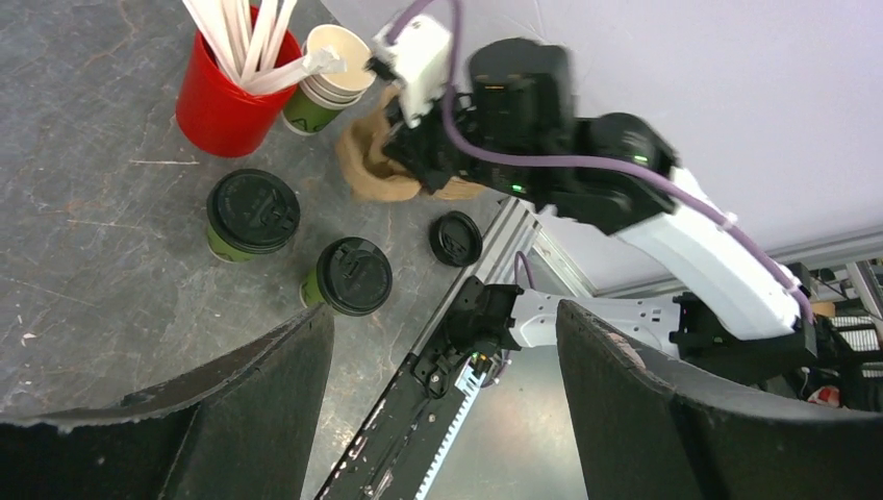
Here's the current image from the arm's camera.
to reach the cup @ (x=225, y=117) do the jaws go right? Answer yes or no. no
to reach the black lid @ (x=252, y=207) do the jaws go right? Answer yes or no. no
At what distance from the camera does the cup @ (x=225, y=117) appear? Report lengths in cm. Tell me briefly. Estimated at 48.6 centimetres.
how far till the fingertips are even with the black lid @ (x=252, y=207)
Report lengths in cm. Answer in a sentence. It's 24.2 centimetres.
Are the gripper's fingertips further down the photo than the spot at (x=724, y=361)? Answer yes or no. No.
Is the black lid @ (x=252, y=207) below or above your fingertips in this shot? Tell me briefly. In the shot, the black lid @ (x=252, y=207) is above the fingertips.
